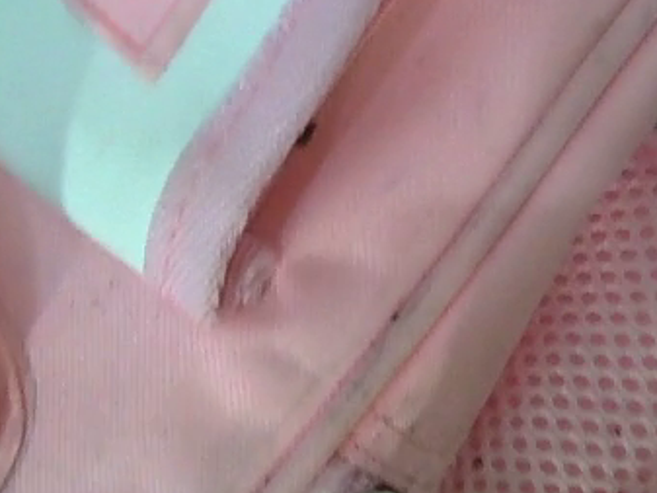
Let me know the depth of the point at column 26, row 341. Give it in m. 0.116 m
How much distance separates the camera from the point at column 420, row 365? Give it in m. 0.086 m
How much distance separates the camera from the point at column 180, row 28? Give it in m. 0.095 m
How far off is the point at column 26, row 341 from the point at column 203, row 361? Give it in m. 0.032 m
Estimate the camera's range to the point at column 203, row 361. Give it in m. 0.100 m
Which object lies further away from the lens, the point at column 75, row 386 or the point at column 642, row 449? the point at column 75, row 386
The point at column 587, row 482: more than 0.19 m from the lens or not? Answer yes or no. no
